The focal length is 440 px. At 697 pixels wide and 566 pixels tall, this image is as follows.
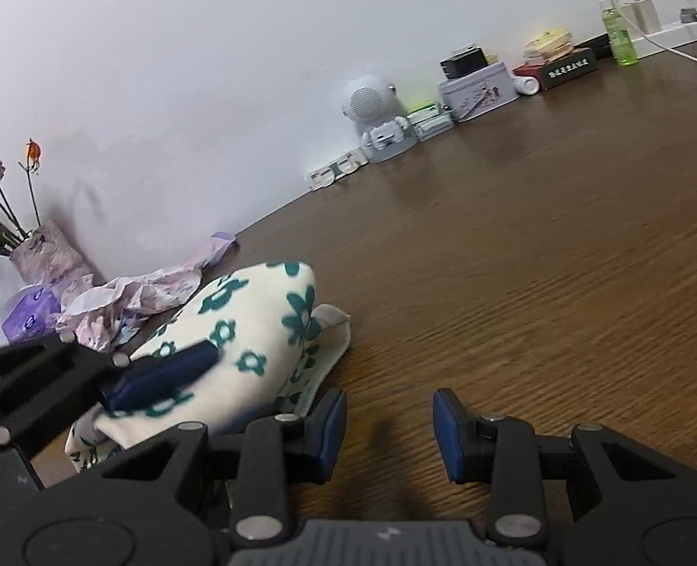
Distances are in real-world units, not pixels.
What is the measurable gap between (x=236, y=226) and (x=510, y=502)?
0.78m

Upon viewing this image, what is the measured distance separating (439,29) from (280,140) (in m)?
0.33

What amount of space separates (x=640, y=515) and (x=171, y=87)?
81.5 centimetres

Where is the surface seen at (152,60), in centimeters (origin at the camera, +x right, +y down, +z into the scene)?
(-35.4, -38.9, 65.4)

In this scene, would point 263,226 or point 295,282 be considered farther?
point 263,226

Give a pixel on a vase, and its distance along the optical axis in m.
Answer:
[44,252], 0.708 m

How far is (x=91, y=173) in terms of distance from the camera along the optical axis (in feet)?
2.45

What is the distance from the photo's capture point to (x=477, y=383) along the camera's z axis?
0.19 m

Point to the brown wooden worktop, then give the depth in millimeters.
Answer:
[598,276], 199 millimeters

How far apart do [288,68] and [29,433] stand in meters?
0.68

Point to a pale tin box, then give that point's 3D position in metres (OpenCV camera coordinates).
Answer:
(478, 89), at (0.189, -0.292, 0.598)

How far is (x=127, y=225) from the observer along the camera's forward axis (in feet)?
2.61

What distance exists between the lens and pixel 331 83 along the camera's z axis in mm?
677

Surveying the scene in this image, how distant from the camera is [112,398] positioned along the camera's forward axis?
6.37 inches

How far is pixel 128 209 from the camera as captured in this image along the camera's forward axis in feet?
2.56

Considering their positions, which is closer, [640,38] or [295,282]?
[295,282]

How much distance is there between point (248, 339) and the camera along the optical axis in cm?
21.2

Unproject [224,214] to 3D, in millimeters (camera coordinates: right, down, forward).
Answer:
(-227, -126, 783)

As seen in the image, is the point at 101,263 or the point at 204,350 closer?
the point at 204,350

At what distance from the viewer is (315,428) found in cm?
10.7

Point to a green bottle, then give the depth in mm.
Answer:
(622,36), 479 mm

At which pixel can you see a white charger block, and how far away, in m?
(643, 12), 0.463 m
